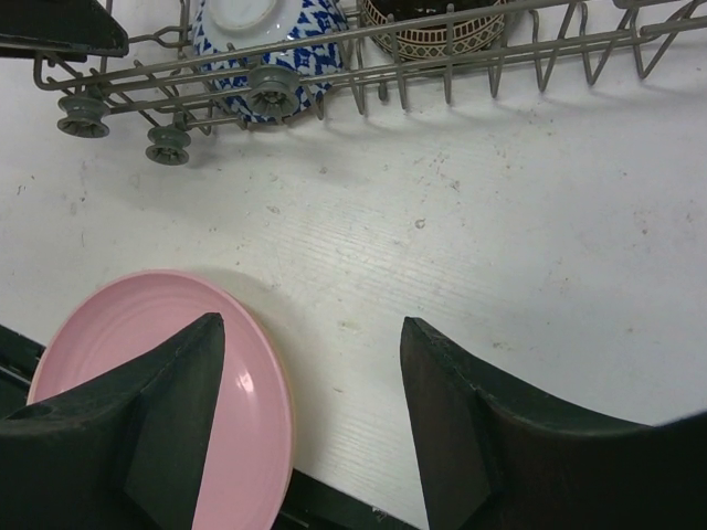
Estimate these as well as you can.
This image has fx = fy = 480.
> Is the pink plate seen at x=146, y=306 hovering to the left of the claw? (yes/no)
Yes
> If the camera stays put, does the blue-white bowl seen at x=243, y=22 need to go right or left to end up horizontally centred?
Right
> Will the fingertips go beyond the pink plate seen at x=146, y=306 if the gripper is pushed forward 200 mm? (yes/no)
Yes
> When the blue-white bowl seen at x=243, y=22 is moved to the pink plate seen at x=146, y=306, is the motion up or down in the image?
Down
